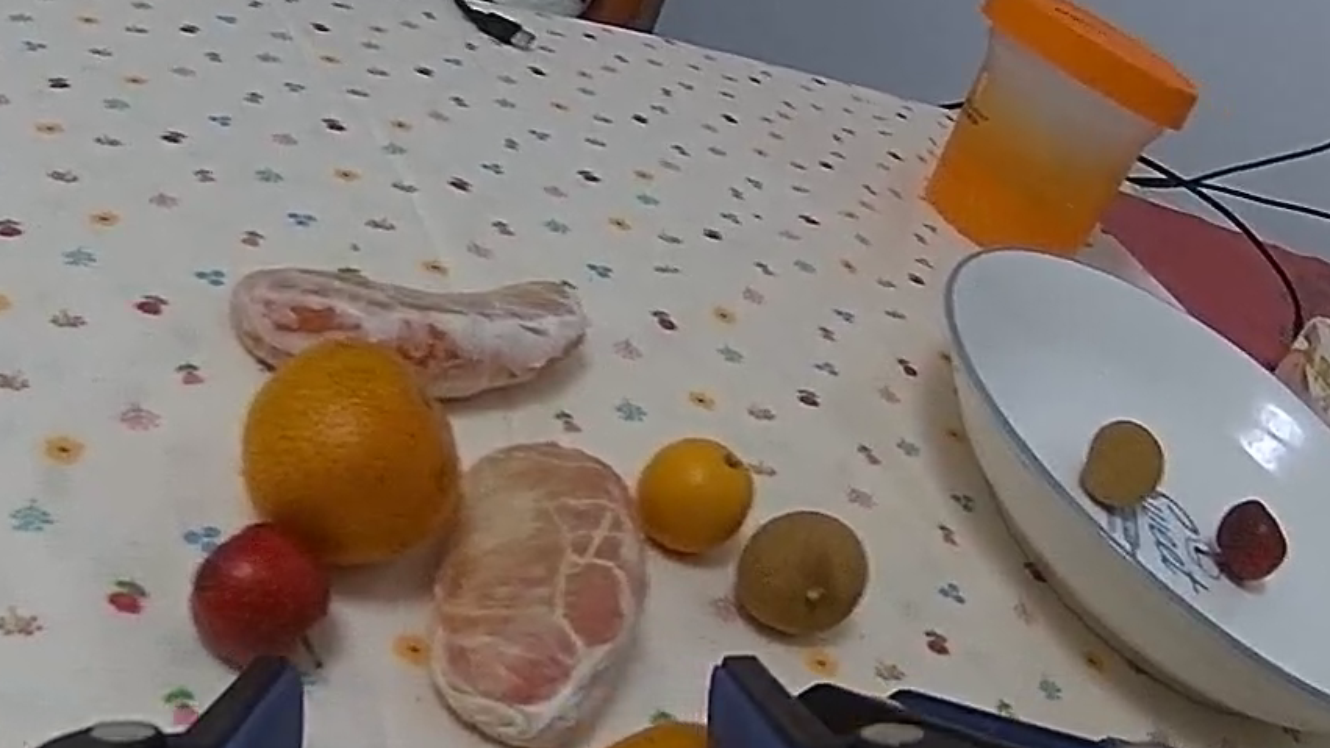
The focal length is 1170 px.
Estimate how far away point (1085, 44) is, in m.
0.402
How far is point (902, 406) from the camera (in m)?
0.334
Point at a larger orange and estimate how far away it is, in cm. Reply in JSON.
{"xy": [353, 472], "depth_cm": 19.5}
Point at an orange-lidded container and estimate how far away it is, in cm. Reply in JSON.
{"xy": [1066, 99], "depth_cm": 42.0}
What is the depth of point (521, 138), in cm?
39.6
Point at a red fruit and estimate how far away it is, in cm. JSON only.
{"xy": [258, 586], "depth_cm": 18.1}
